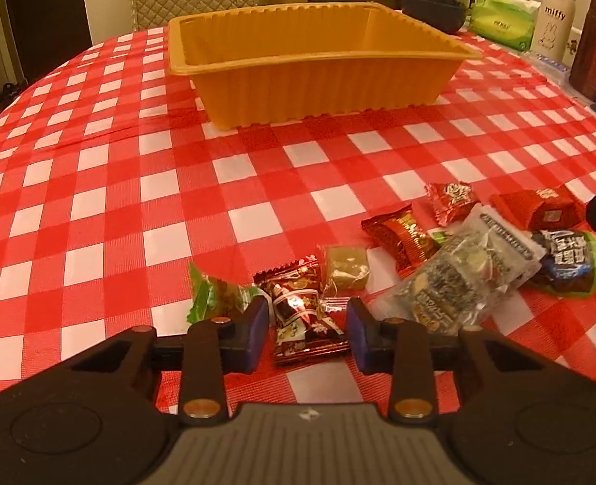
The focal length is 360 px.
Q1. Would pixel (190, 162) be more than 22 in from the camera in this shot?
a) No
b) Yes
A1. a

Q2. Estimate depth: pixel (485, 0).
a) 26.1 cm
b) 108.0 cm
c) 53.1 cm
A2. c

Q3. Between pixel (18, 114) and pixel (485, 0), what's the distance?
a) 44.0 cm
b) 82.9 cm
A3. b

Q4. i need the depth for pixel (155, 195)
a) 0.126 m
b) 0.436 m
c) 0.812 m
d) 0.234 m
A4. d

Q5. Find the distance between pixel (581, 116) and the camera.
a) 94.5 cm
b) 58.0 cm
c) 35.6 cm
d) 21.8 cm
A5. c

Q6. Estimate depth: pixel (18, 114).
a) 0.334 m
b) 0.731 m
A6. a

